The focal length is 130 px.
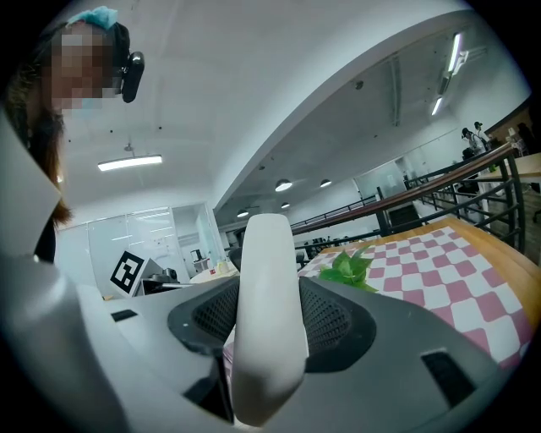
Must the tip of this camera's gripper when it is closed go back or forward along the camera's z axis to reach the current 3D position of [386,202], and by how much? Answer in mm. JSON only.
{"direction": "forward", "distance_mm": 631}

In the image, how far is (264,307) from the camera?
0.081 meters

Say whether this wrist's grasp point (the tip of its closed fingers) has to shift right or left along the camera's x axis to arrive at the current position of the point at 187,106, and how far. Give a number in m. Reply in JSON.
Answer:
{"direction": "left", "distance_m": 1.523}

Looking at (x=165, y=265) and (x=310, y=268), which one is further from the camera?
(x=165, y=265)

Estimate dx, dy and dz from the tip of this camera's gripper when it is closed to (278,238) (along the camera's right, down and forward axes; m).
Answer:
(0.015, -0.032, 0.005)

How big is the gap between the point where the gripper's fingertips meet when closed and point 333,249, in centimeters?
100.0

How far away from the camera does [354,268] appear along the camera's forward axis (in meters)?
0.252

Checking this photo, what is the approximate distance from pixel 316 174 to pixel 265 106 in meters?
4.798

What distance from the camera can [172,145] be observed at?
7.649ft

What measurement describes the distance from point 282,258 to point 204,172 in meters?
4.060

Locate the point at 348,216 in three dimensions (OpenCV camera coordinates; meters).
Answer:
(0.675, 0.013, 0.980)

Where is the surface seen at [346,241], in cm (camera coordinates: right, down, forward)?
(69.7, 23.6, 104.0)

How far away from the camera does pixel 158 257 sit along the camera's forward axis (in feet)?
7.306

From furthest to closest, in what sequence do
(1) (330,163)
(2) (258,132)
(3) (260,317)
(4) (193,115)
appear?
(1) (330,163)
(4) (193,115)
(2) (258,132)
(3) (260,317)

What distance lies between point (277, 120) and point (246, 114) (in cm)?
81.9

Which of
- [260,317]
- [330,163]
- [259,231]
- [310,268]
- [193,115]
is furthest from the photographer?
[330,163]

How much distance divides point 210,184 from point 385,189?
21.363 ft

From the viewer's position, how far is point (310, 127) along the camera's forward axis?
2.926m

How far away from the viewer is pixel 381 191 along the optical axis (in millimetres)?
4250

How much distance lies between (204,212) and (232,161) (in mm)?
1838

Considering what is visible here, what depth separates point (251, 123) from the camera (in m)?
1.657

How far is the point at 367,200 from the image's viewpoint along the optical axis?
4.750 metres

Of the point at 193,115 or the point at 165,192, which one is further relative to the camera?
the point at 165,192

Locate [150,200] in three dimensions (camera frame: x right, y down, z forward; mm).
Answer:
(-2861, -372, 2422)

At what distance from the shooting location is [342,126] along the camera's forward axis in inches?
119.38

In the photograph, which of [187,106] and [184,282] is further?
[184,282]

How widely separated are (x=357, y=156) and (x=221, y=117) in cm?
493.8
